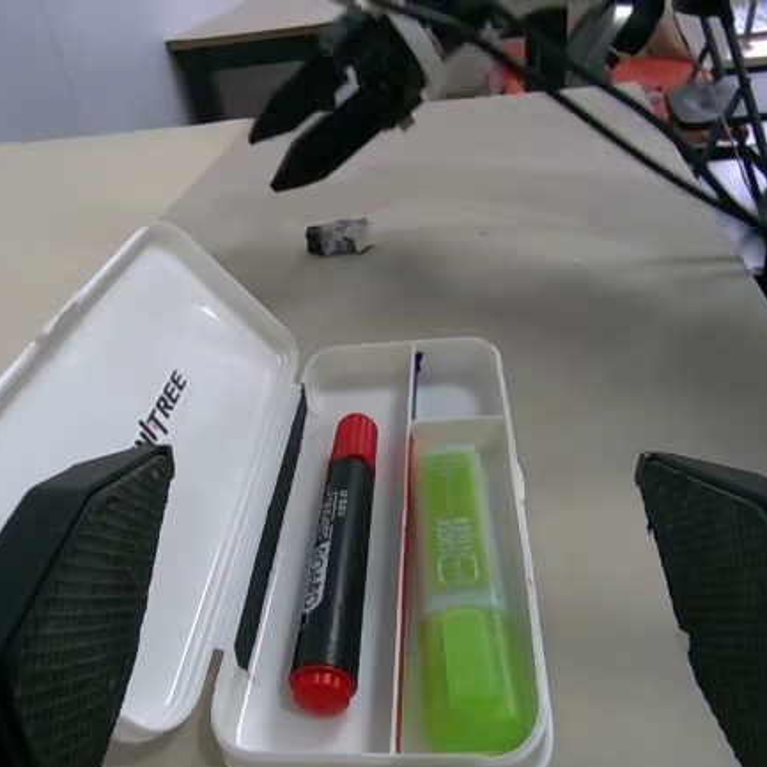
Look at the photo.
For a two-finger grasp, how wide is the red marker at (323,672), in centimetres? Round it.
Around 2 cm

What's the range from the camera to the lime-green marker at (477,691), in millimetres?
Around 184 mm

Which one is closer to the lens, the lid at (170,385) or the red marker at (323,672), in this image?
The red marker

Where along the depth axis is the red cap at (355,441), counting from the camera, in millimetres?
Around 271 mm

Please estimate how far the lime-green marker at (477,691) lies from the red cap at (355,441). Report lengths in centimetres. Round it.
Around 11 cm

